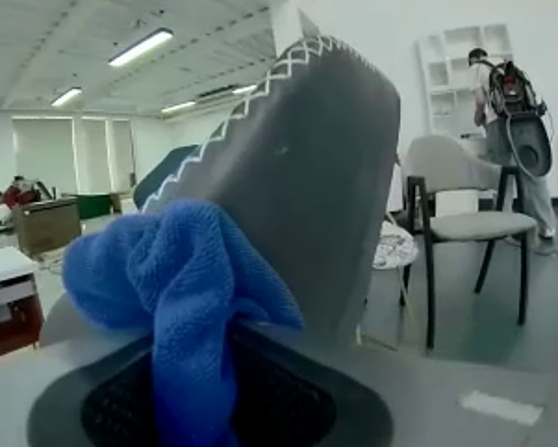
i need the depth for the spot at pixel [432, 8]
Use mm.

2695 mm

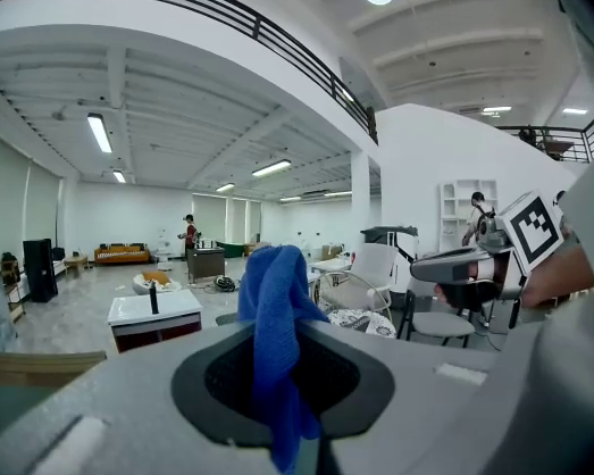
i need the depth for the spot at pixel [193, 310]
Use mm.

985 mm

